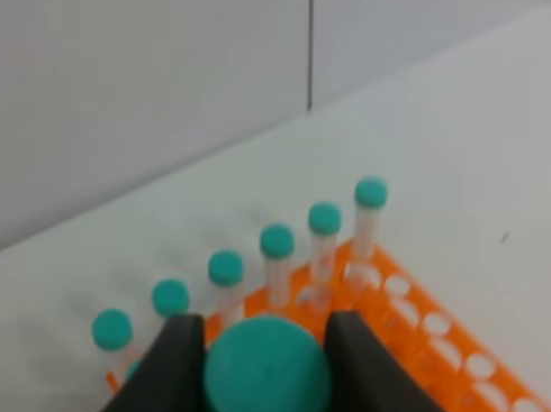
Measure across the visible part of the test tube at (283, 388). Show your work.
Real size ~ 2.0 cm
Opposite edges: (204, 388), (330, 388)
Size in the image = 330 - 204 = 126 px
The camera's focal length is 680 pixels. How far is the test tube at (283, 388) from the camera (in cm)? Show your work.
Depth = focal length * real size / size in the image = 680 * 2.0 / 126 = 10.8 cm
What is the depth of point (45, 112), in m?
0.538
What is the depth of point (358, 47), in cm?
70.4
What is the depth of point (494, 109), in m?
0.726
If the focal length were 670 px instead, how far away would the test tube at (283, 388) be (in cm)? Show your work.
Depth = focal length * real size / size in the image = 670 * 2.0 / 126 = 10.6 cm
